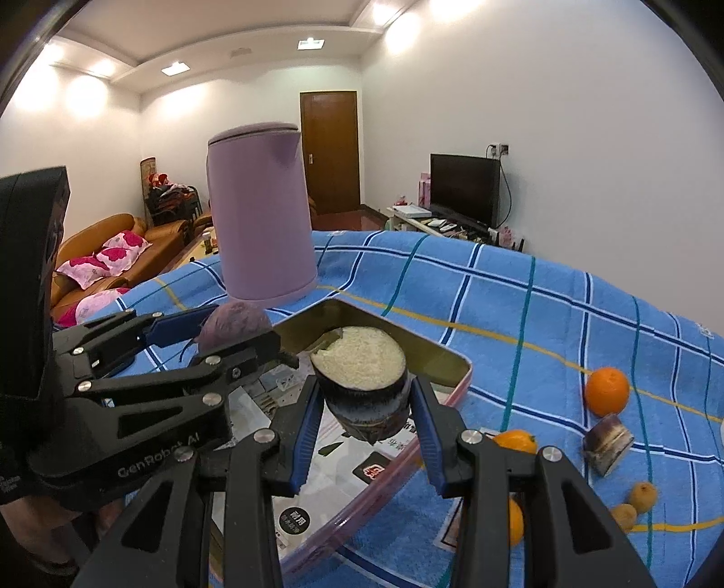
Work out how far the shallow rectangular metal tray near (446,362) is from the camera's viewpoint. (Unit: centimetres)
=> 19.5 centimetres
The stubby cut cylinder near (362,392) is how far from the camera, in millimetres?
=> 95 millimetres
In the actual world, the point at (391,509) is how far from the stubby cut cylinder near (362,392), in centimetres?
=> 10.1 centimetres
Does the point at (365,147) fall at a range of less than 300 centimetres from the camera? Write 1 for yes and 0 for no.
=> 0
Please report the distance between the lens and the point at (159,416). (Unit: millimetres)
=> 70 millimetres
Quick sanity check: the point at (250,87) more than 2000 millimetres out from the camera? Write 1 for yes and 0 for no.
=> 1
